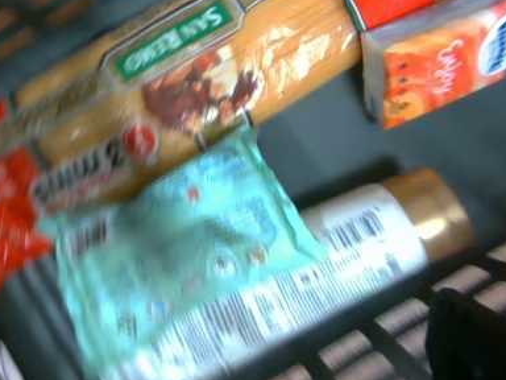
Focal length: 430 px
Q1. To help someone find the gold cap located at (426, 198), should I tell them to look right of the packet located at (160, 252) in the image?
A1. yes

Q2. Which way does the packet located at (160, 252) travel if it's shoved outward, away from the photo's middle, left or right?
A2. left

